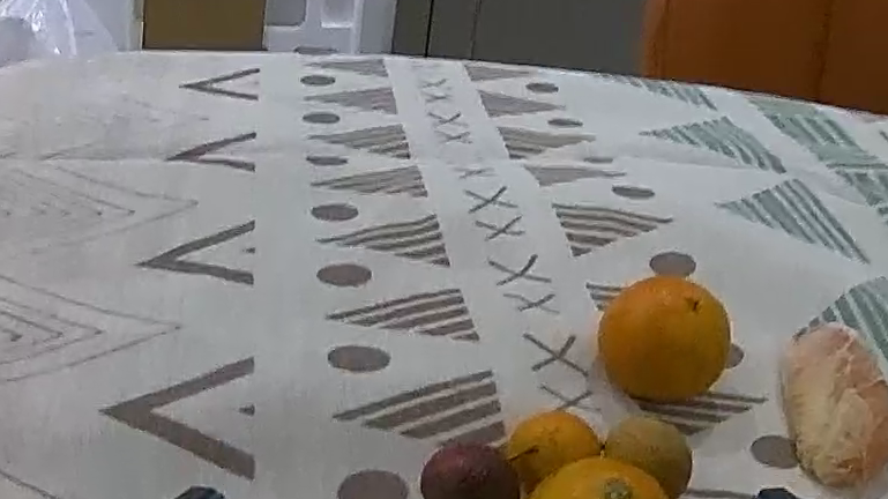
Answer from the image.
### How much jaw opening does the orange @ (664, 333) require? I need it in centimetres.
About 4.1 cm

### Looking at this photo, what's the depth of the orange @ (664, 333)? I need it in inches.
About 10.0 in

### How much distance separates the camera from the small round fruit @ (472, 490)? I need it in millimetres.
About 204 mm

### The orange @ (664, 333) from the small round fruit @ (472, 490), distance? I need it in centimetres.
About 8.3 cm

